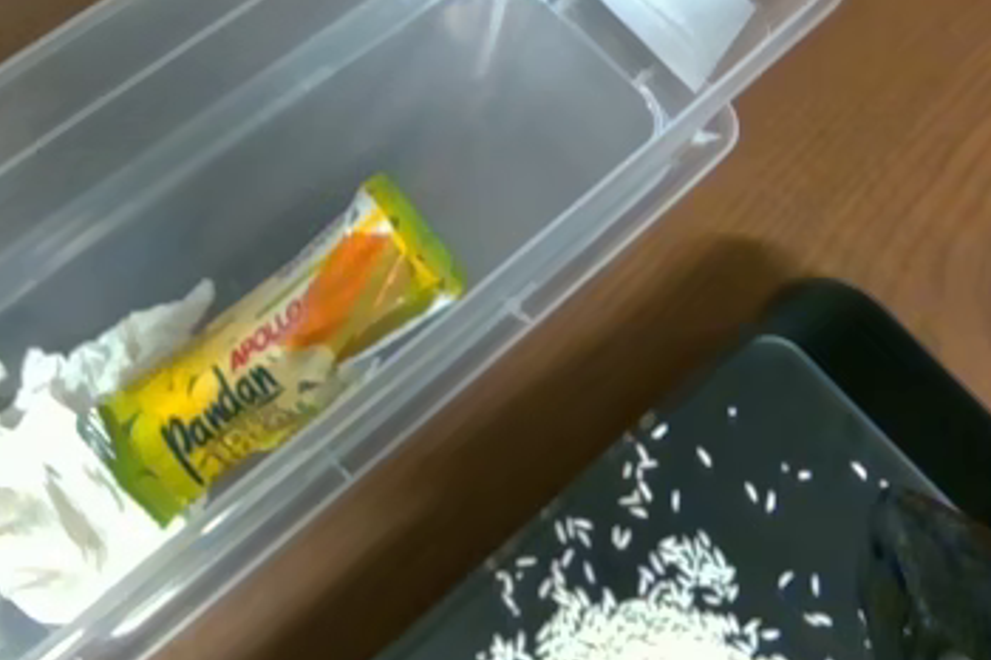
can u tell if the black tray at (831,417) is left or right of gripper Right.
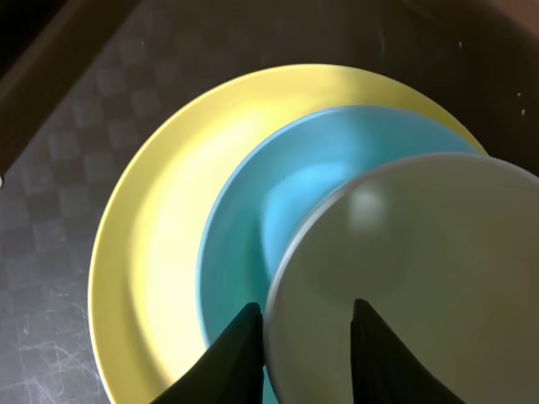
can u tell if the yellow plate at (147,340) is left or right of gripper Left.
